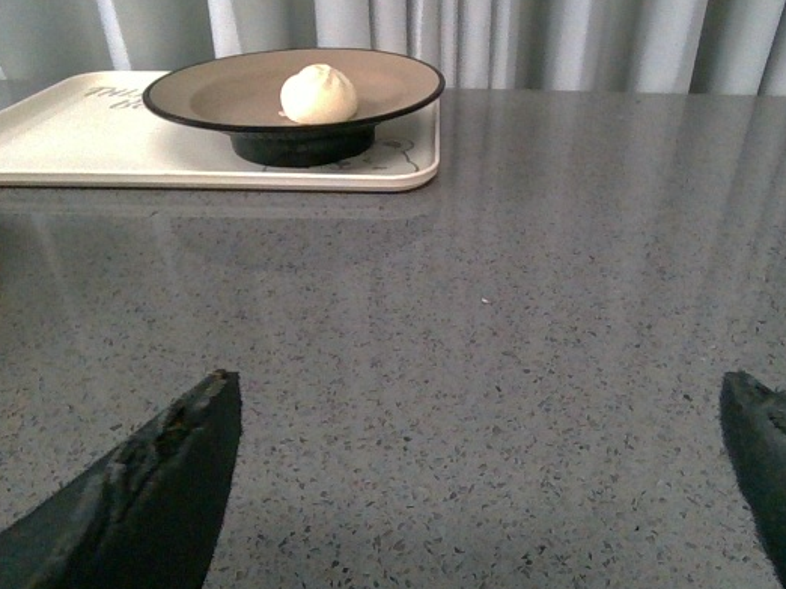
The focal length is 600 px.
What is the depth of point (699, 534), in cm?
19.1
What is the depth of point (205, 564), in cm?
8.7
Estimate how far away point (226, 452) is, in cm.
9.2
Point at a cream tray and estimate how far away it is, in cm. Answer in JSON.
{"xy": [73, 142], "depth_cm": 50.0}
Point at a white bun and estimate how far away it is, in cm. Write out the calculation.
Pixel: (318, 95)
Endpoints: (280, 94), (356, 94)
Size in the image = 356 − 280 = 76 px
Actual size ≈ 5.7 cm
Depth = focal length × actual size / size in the image = 600 × 5.7 / 76 = 45.0 cm
